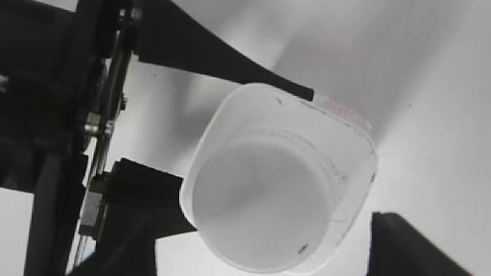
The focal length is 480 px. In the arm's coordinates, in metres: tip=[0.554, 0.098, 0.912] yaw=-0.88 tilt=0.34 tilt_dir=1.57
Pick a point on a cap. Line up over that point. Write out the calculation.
Cap: at (256, 201)
Spot straight below the gripper: (273, 233)
Offset right in the image ~ -0.005 m
Offset up in the image ~ 0.008 m
Image right, in the arm's axes = (cos(yaw), sin(yaw)) = (cos(-0.88), sin(-0.88)) = (0.637, -0.771)
Image up, in the arm's axes = (-sin(yaw), cos(yaw)) = (0.771, 0.637)
Move = offset right * image right + offset up * image up = -0.005 * (0.637, -0.771) + 0.008 * (0.771, 0.637) = (0.003, 0.009) m
Target = tip + move = (0.554, 0.098) + (0.003, 0.009) = (0.557, 0.107) m
Length of the move = sqrt(0.003**2 + 0.009**2) = 0.009 m
Lined up before moving (within 0.02 m)? 0.009 < 0.02, so yes
